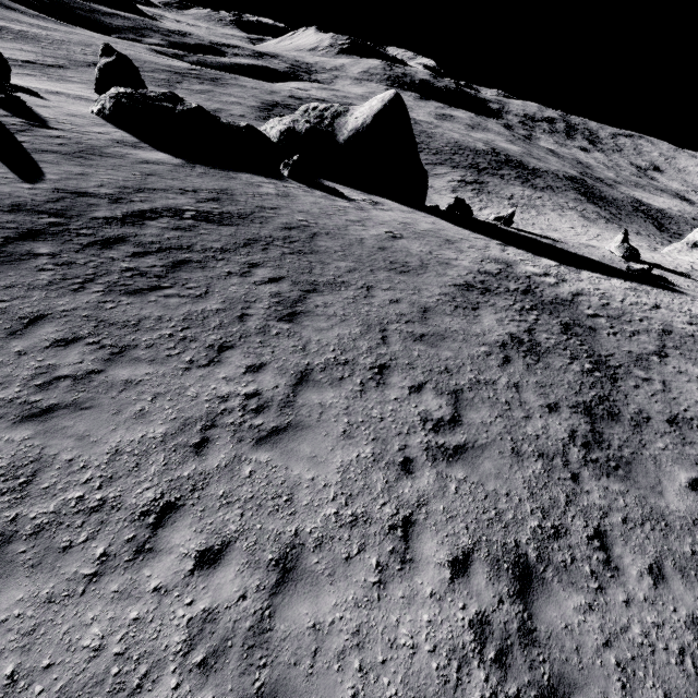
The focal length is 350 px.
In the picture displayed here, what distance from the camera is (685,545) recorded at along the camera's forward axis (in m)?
7.34

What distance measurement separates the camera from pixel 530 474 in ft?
25.8

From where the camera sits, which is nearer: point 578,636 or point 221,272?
point 578,636

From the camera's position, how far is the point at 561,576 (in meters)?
6.27

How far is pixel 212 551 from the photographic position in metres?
5.36

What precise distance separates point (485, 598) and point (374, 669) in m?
2.15

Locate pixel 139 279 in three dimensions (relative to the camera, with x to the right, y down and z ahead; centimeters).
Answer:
(-592, -195, 984)

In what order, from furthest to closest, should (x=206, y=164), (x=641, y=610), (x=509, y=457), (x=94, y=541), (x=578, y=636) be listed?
1. (x=206, y=164)
2. (x=509, y=457)
3. (x=641, y=610)
4. (x=578, y=636)
5. (x=94, y=541)

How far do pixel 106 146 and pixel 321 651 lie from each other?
68.1 ft

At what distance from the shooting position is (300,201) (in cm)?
1731

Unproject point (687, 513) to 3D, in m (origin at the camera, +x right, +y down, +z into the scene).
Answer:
(7.79, 3.78, 8.03)

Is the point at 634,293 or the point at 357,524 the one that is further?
the point at 634,293

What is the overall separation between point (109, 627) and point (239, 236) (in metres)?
11.7

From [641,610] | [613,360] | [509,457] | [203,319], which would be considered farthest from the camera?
[613,360]

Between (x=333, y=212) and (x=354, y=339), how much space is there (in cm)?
984

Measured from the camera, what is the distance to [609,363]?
12.4 meters

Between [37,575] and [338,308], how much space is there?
866cm

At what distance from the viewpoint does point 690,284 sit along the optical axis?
76.8 feet

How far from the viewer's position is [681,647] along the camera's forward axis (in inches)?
229

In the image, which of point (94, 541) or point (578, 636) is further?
point (578, 636)

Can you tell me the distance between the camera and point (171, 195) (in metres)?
14.2

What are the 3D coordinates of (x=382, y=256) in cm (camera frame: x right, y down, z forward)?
(140, -389, 1473)

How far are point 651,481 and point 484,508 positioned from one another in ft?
16.2
